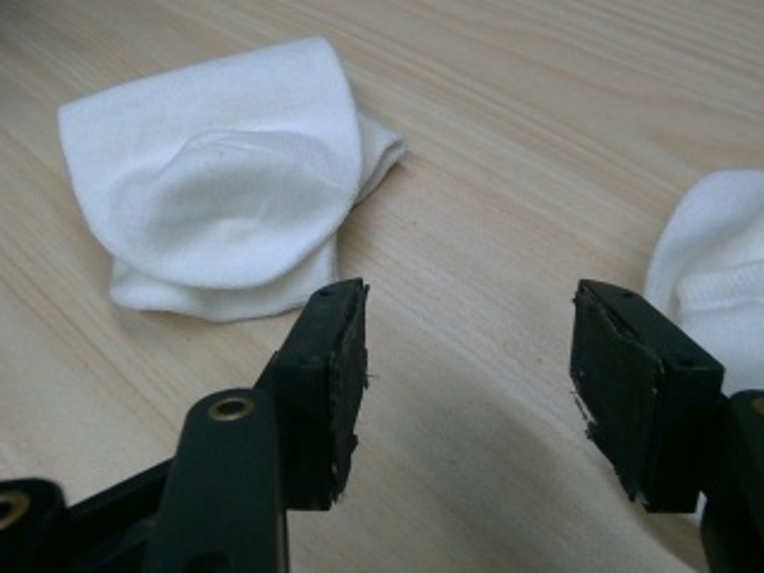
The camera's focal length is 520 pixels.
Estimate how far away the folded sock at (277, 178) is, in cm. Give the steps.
Physical span ~ 9.2 cm
Edges: (89, 227), (404, 145)
Span in pixels = sqrt((404 - 89)**2 + (227 - 145)**2) = 325 px
Distance from the camera = focal length * physical span / span in pixels = 520 * 9.2 / 325 = 14.7 cm
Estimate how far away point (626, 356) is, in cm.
7.4
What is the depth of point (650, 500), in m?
0.071
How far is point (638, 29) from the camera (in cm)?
20.5
